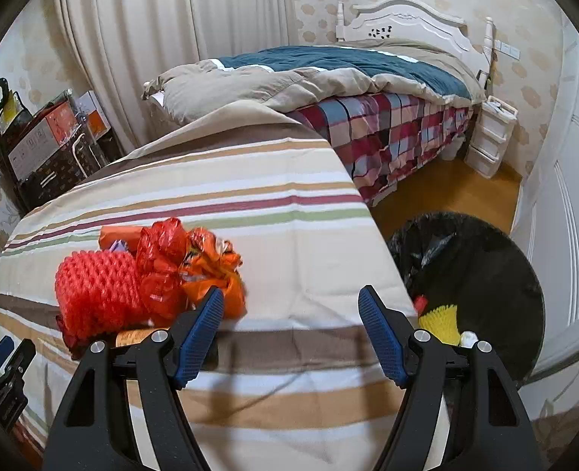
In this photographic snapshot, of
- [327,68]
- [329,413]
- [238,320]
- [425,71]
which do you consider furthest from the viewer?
[425,71]

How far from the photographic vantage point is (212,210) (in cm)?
21.6

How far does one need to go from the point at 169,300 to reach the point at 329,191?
0.553ft

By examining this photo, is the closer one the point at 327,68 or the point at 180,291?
the point at 180,291

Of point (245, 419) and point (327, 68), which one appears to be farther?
point (327, 68)

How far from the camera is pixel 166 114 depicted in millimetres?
543

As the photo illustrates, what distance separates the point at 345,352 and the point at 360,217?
0.114 m

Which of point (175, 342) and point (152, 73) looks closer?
point (175, 342)

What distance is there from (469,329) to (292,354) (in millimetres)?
321

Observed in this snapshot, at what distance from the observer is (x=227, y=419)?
0.329 ft

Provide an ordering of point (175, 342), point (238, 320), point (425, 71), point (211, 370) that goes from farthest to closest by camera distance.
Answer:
point (425, 71), point (238, 320), point (211, 370), point (175, 342)

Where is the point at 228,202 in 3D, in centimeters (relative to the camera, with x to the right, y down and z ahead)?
(-6.0, -3.2, 22.1)

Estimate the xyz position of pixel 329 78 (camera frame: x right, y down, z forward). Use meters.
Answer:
(0.085, -0.333, 0.408)

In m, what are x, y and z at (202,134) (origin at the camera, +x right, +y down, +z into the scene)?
(-0.128, -0.148, 0.303)

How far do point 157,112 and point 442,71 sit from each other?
1.774 m

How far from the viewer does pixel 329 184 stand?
0.746 ft

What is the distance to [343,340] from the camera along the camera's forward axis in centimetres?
12.9

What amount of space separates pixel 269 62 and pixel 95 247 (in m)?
0.892

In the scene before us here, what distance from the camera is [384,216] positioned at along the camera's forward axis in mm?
1066

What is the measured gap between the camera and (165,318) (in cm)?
12.6

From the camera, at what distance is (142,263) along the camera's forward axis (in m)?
0.136

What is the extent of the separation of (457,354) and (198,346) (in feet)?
0.339

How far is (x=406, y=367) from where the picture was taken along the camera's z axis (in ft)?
0.204
